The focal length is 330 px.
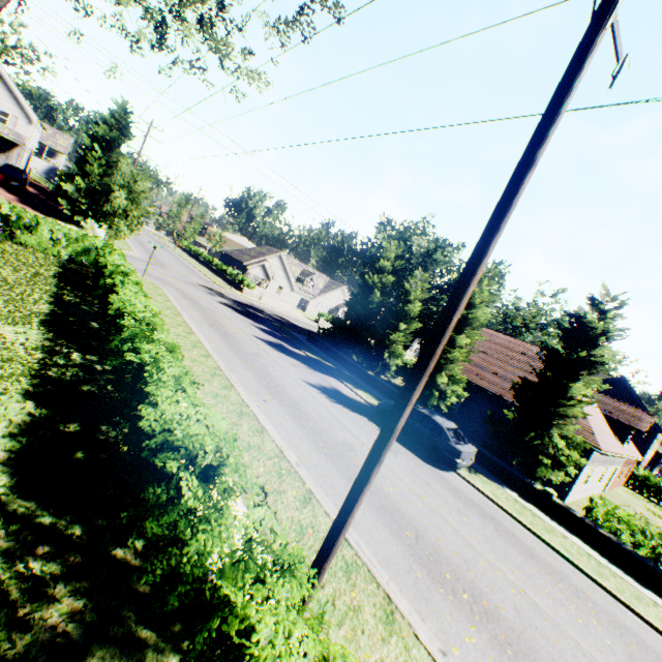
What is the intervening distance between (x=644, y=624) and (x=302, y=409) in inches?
469

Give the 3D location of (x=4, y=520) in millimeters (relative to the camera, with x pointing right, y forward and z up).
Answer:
(-4233, 4293, -2462)

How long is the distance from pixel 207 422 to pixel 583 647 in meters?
9.45

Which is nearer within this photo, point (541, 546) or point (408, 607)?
point (408, 607)

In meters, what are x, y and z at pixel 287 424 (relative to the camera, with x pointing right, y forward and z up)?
(-1.47, 11.09, -3.14)

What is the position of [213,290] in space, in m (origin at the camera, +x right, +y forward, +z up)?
(-11.75, 33.12, 4.09)

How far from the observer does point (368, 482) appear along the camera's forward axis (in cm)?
418

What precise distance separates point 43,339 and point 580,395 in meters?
21.0

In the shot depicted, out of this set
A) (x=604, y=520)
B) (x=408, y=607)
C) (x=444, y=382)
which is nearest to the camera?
(x=408, y=607)

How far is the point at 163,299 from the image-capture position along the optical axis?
19.4 meters

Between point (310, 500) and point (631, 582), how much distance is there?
41.0ft

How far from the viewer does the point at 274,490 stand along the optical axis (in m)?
7.28

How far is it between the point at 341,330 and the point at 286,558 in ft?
80.4

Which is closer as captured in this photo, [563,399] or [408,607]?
[408,607]

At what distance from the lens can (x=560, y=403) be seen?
16234 mm

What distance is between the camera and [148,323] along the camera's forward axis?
9828mm

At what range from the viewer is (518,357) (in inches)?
939

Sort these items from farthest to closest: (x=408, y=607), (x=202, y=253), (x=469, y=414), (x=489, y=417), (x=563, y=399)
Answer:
(x=202, y=253), (x=469, y=414), (x=489, y=417), (x=563, y=399), (x=408, y=607)

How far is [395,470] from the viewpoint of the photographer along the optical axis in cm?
1159

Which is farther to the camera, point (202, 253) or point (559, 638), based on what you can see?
point (202, 253)

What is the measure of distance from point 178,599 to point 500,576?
823 cm

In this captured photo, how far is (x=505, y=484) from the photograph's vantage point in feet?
51.2

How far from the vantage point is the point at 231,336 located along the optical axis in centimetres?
1878
